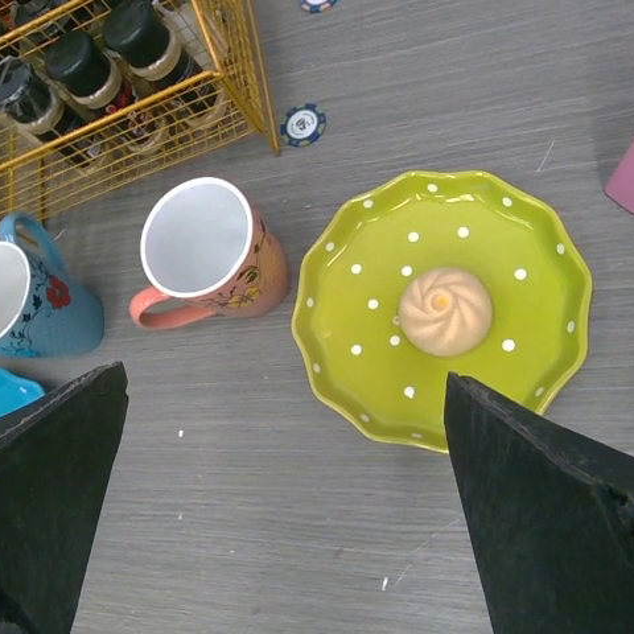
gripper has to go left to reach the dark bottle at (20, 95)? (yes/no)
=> yes
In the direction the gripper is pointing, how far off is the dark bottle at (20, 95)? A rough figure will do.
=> around 30 cm
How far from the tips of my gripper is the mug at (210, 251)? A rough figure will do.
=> around 28 cm
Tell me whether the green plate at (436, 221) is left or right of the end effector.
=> right
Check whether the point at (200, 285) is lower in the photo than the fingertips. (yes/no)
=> no
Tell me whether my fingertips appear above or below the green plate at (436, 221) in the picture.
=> below
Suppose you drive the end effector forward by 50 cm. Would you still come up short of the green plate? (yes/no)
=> no
